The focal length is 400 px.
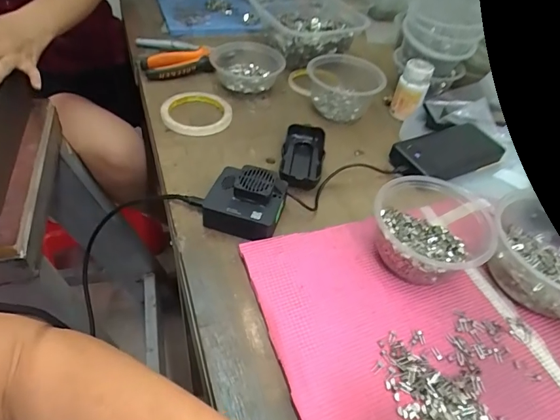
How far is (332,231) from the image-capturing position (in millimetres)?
441

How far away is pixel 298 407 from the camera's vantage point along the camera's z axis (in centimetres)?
31.5

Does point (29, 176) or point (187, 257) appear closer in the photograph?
point (187, 257)

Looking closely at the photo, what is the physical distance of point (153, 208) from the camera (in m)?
0.930

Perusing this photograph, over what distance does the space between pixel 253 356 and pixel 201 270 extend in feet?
0.349

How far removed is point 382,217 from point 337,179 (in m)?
0.107

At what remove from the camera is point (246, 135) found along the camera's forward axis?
0.554 meters

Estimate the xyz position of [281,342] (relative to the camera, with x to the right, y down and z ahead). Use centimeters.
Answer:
(0.1, 11.6, 35.2)

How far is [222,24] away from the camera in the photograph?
757 millimetres

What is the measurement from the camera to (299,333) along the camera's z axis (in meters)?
0.358

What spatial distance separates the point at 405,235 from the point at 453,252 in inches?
1.92

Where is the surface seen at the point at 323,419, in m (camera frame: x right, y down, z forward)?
(0.034, 0.161, 0.311)

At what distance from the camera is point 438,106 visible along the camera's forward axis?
635mm

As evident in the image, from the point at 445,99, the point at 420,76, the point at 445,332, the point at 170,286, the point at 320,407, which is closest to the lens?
the point at 320,407

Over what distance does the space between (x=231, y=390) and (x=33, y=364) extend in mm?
146

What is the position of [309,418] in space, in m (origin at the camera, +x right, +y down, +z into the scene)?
(0.022, 0.160, 0.310)

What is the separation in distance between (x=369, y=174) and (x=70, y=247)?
0.887m

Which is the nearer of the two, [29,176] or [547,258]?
[547,258]

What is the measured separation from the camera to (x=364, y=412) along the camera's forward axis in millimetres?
315

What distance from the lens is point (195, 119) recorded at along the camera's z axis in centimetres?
55.3

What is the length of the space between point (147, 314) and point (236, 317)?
0.678 meters

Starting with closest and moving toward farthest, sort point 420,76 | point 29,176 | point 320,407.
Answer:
point 320,407 < point 29,176 < point 420,76

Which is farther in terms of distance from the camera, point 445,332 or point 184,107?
point 184,107
